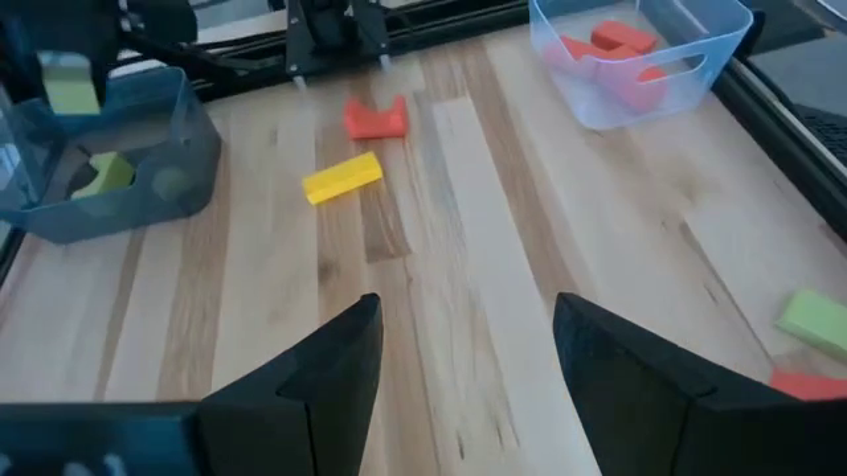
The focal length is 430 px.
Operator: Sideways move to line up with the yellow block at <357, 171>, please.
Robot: left by 3 inches
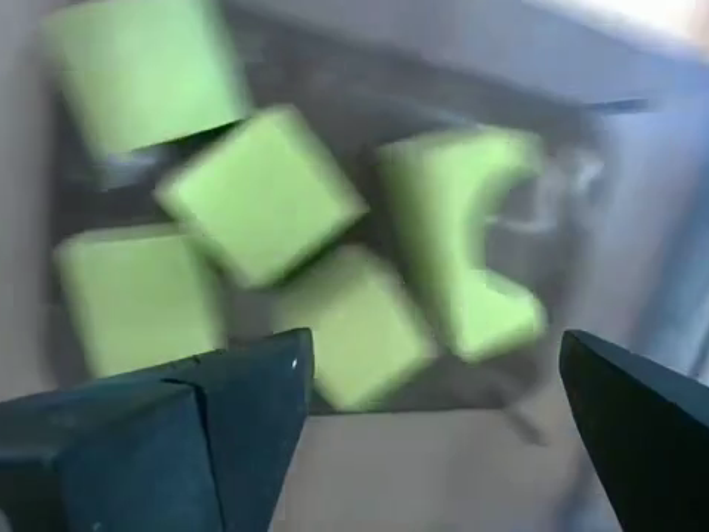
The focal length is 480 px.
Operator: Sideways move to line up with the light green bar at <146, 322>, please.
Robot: left by 3 inches
